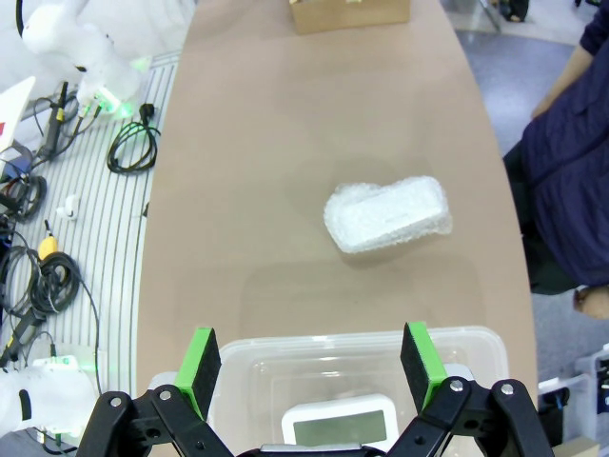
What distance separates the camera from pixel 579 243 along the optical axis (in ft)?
1.620

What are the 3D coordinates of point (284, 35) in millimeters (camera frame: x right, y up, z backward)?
(-42, 419, -644)

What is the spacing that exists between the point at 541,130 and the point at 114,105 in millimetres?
1011

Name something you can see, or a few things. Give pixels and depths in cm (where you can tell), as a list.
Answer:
- unwrapped clock (340, 423): 36.9 cm
- rounded wrapped clock (389, 214): 40.9 cm
- clear plastic bin (362, 353)

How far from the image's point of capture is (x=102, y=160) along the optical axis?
0.781 meters

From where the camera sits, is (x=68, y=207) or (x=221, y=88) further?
(x=68, y=207)

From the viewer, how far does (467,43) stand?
1.728 metres

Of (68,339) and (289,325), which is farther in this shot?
(68,339)

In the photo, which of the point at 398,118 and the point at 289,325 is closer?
the point at 289,325

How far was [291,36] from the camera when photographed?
64.1 centimetres

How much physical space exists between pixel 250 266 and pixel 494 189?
0.392 metres

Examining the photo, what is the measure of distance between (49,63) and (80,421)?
2.279 m

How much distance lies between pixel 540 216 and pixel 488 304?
0.290m

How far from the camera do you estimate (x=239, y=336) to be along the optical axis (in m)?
0.468

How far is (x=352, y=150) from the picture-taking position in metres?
0.534

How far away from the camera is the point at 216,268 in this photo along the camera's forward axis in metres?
0.504

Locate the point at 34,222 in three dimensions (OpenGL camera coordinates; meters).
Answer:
(-0.756, 0.038, -0.760)

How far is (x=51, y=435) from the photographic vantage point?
0.533 meters
